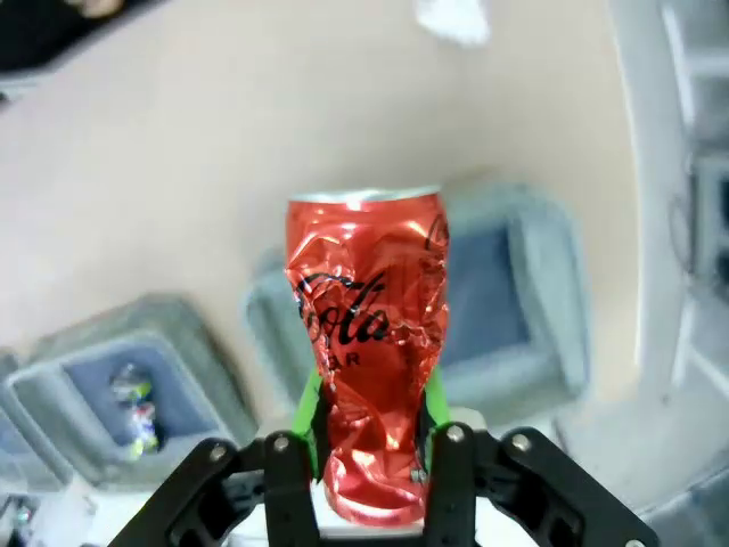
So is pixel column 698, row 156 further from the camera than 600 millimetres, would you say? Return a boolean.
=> true
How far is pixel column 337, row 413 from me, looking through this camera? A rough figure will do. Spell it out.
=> one hundred twenty-six millimetres
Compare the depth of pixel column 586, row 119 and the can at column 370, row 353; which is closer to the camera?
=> the can at column 370, row 353
